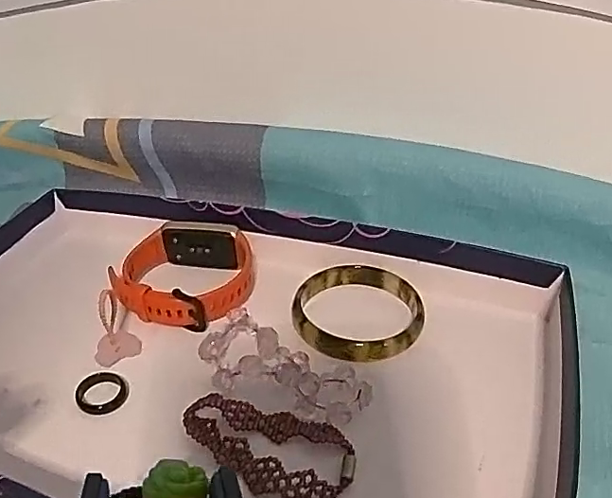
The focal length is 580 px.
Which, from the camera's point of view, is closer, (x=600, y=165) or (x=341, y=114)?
(x=600, y=165)

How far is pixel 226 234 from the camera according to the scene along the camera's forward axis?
29.3cm

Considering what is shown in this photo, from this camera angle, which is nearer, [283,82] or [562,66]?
[562,66]

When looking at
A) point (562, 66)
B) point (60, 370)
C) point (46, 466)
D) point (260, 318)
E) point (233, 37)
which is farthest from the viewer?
point (233, 37)

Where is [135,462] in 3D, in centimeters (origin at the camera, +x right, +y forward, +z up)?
(-6.2, 19.9, -8.0)

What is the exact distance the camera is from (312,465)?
0.657 feet

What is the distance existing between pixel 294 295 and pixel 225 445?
9.5 centimetres

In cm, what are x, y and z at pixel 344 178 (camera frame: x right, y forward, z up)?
(2.4, 35.0, 4.2)

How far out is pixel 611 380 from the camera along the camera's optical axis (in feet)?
0.777

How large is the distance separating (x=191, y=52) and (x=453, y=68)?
0.167 meters

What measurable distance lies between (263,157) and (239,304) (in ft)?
0.395

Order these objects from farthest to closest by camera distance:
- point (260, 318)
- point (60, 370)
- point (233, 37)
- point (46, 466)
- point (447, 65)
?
point (233, 37)
point (447, 65)
point (260, 318)
point (60, 370)
point (46, 466)

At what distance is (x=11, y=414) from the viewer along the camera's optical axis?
21.7 cm

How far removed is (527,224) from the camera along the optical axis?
1.052 feet

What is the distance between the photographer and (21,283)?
29.6cm

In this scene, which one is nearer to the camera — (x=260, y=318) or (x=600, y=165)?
(x=260, y=318)

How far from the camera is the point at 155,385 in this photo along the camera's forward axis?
233 millimetres

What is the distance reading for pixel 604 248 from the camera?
1.008 feet

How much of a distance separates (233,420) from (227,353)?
41 millimetres

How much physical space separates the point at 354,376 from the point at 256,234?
0.336 feet

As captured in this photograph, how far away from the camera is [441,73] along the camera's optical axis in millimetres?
321

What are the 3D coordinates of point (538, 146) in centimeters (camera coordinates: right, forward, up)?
(13.9, 32.0, 6.3)

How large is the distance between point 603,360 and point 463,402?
0.268 feet
